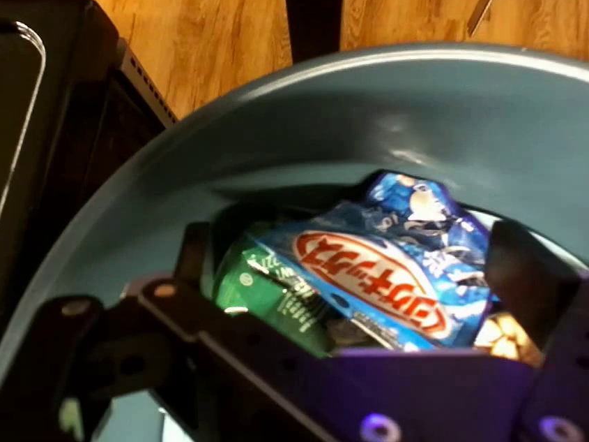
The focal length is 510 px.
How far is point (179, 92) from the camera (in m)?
1.31
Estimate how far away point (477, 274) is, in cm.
20.9
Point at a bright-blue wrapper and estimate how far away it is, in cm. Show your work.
Pixel: (385, 254)
Opposite edges: (339, 204), (479, 325)
Apparent size = √((479 - 339)² + (325 - 204)²) = 185 px
Actual size ≈ 7.7 cm
Distance from the camera = focal length · actual size / apparent size = 510 · 7.7 / 185 = 21.2 cm
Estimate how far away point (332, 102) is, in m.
0.20
